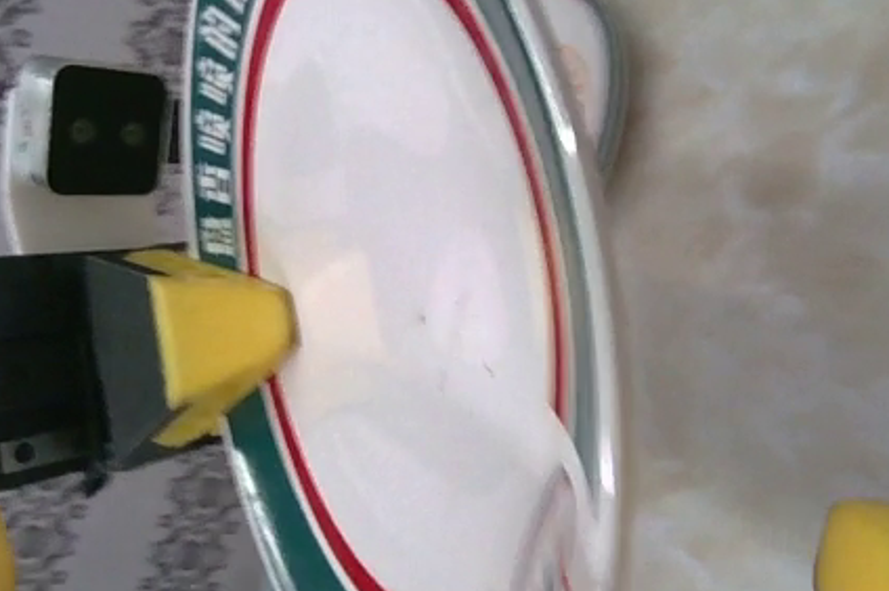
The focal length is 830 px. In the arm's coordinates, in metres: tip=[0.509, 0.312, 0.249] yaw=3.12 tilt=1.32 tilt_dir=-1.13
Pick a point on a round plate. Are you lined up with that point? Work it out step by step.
Round plate: pixel (388, 162)
Where the gripper would land if it went straight down: (565, 565)
Error right in the image ≈ -0.027 m
Error up in the image ≈ 0.077 m
Image right, in the arm's axes = (cos(yaw), sin(yaw)) = (cos(3.12), sin(3.12)) = (-1.000, 0.022)
Image up, in the arm's axes = (-sin(yaw), cos(yaw)) = (-0.022, -1.000)
Move = error right × image right + error up × image up = -0.027 × (-1.000, 0.022) + 0.077 × (-0.022, -1.000) = (0.025, -0.078) m
Target = tip + move = (0.509, 0.312) + (0.025, -0.078) = (0.534, 0.234) m
Length of the move = √(0.025² + (-0.078)²) = 0.082 m
Lined up (within 0.02 m)? 0.082 ≥ 0.02, so no
